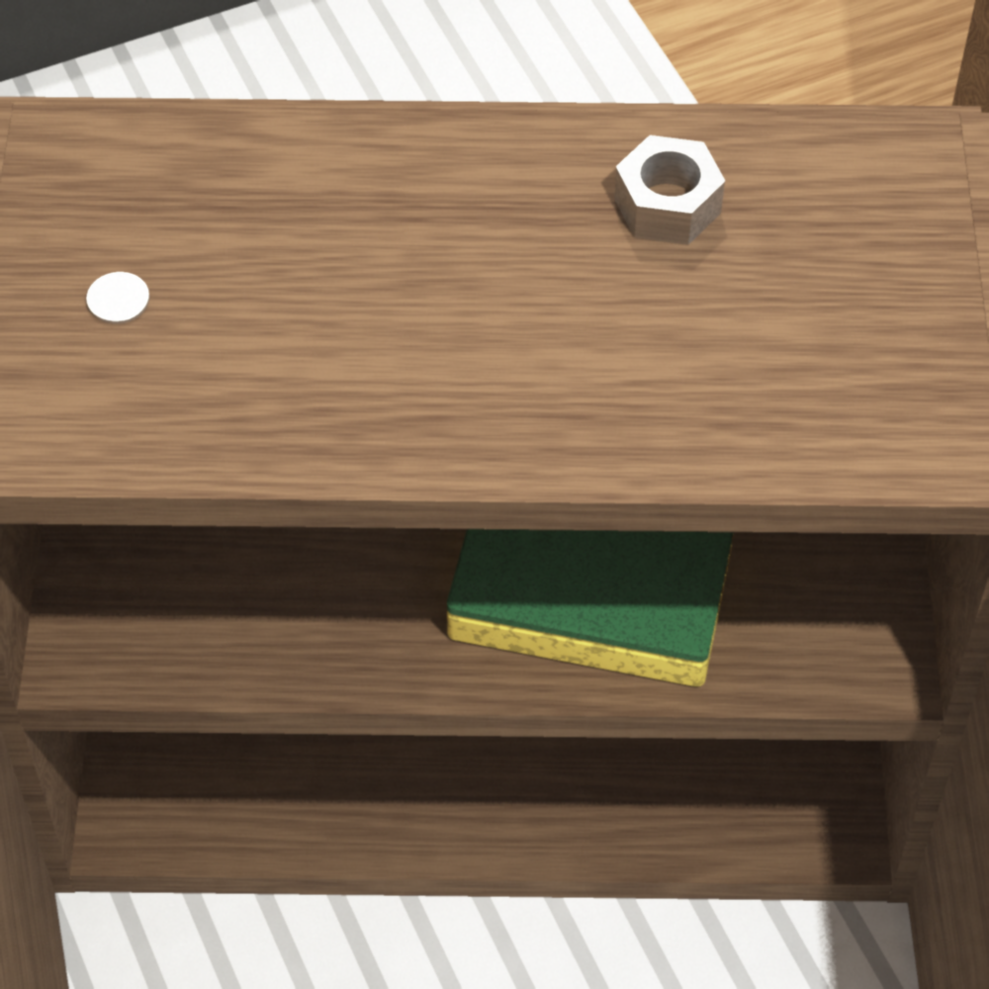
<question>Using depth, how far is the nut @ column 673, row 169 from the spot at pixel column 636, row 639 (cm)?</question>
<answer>16.8 cm.</answer>
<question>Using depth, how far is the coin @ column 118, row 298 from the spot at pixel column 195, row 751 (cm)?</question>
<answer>27.8 cm.</answer>
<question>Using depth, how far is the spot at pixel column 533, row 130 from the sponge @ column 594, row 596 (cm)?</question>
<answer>16.9 cm.</answer>
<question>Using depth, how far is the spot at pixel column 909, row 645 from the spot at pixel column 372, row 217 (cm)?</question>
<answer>25.5 cm.</answer>
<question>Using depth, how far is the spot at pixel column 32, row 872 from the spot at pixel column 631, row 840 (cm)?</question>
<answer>24.9 cm.</answer>
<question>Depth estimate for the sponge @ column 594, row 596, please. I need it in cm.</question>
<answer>89.9 cm.</answer>
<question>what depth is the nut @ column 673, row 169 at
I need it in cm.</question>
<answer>85.4 cm.</answer>
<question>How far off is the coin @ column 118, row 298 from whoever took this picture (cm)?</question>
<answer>82.9 cm.</answer>
